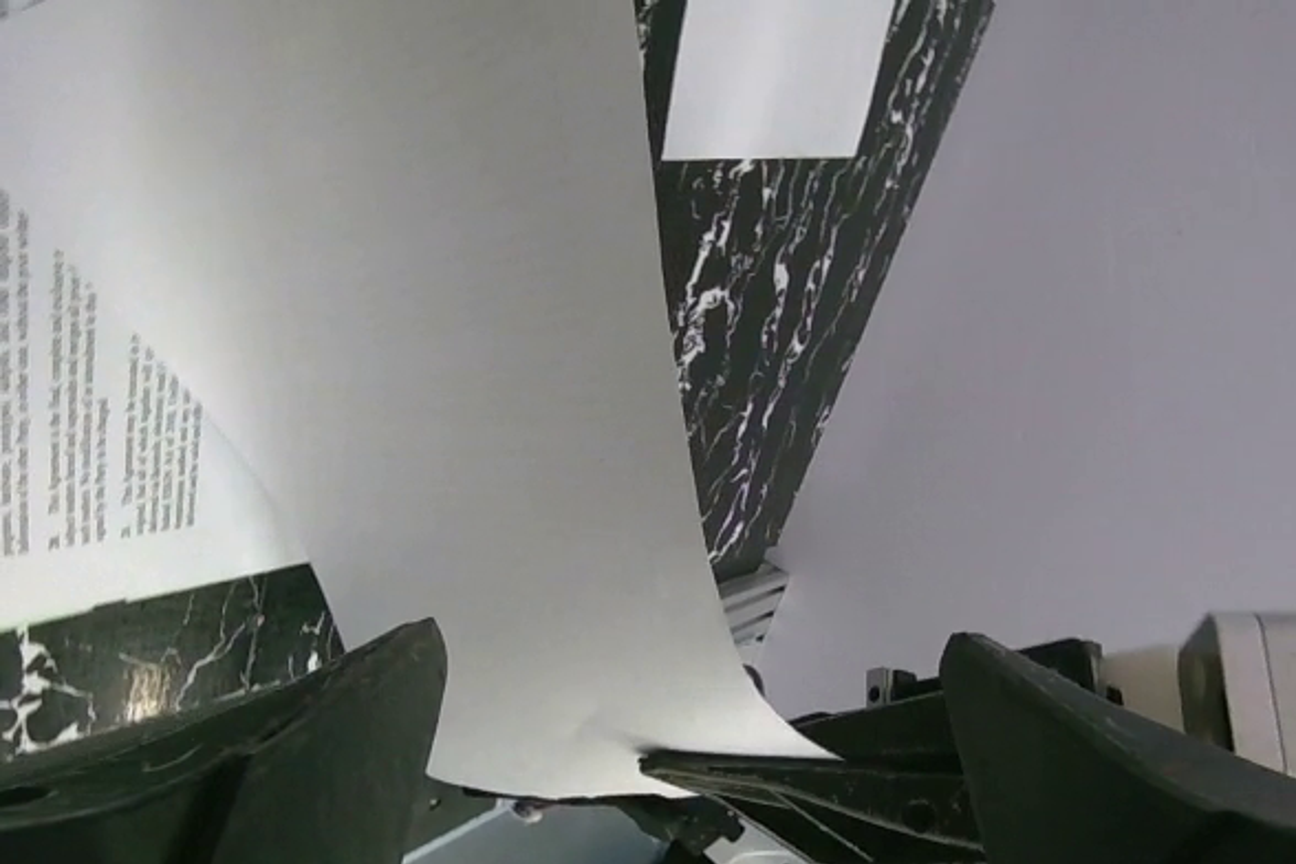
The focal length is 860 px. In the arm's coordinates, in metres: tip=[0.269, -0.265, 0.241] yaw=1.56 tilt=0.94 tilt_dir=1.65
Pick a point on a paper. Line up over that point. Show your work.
Paper: pixel (776, 76)
Going straight down, the gripper lands at: (62, 260)
Offset right in the picture ≈ 0.364 m
Offset up in the picture ≈ -0.037 m (measured in the arm's xy plane; from this camera angle, the point appears above the landing spot)
Picture right, in the arm's axes = (cos(yaw), sin(yaw)) = (cos(1.56), sin(1.56)) = (0.011, 1.000)
Picture up, in the arm's axes = (-sin(yaw), cos(yaw)) = (-1.000, 0.011)
Move = offset right * picture right + offset up * picture up = 0.364 * (0.011, 1.000) + (-0.037) * (-1.000, 0.011) = (0.041, 0.364) m
Target = tip + move = (0.269, -0.265) + (0.041, 0.364) = (0.310, 0.099) m
Distance to move = sqrt(0.041^2 + 0.364^2) = 0.366 m
Lined up already (within 0.02 m)? 0.366 >= 0.02, so no
